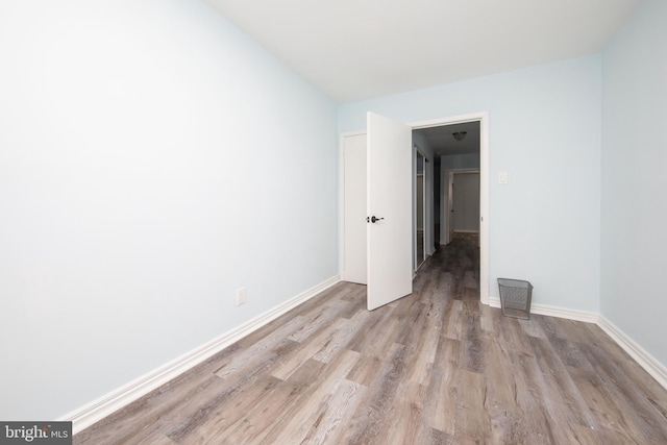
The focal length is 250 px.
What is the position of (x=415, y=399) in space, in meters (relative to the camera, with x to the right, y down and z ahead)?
(0.44, 0.95, 1.36)

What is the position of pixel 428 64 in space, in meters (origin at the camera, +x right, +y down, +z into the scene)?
(0.92, -1.52, 2.43)

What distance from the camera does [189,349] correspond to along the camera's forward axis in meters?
1.65

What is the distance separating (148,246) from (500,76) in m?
3.38

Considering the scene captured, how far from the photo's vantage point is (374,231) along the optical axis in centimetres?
256

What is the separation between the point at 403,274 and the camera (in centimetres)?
294

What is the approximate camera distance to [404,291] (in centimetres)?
294

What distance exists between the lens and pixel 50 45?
1090 mm

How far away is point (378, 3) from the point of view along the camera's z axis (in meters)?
1.70

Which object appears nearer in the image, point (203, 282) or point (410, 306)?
point (203, 282)

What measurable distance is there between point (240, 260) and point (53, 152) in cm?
119

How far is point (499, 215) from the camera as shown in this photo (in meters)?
2.57

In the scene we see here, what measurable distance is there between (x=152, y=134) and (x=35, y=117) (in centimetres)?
44

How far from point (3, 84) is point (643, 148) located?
133 inches

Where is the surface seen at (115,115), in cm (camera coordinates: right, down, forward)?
(-111, -55, 128)

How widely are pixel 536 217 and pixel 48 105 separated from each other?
348 cm

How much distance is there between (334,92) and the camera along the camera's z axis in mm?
3049

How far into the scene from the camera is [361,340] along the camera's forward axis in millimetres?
1979

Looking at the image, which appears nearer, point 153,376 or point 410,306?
point 153,376

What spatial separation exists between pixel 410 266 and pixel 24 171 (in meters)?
3.07

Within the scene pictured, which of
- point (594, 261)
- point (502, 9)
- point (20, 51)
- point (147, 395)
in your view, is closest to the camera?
point (20, 51)

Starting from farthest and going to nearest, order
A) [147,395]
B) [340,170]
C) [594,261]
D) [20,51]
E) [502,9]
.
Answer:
[340,170] → [594,261] → [502,9] → [147,395] → [20,51]

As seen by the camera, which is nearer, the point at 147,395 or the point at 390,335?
the point at 147,395
